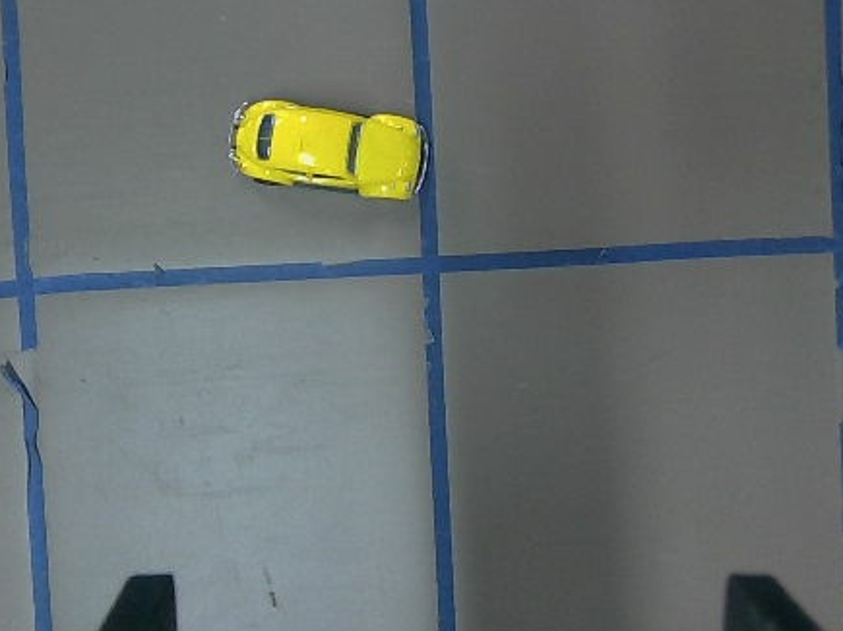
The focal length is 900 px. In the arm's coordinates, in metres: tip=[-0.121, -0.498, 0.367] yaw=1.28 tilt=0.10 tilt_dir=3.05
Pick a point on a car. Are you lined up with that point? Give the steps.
Car: at (287, 144)
Spot straight below the gripper: (407, 363)
Gap right in the picture ~ -0.066 m
Gap up in the picture ~ 0.126 m
Picture right, in the arm's axes = (cos(yaw), sin(yaw)) = (cos(1.28), sin(1.28)) = (0.287, 0.958)
Picture up, in the arm's axes = (-sin(yaw), cos(yaw)) = (-0.958, 0.287)
Move = gap right * picture right + gap up * picture up = -0.066 * (0.287, 0.958) + 0.126 * (-0.958, 0.287) = (-0.140, -0.027) m
Target = tip + move = (-0.121, -0.498) + (-0.140, -0.027) = (-0.261, -0.525) m
Distance to move = sqrt((-0.140)**2 + (-0.027)**2) = 0.143 m
Lined up (within 0.02 m)? 0.143 >= 0.02, so no
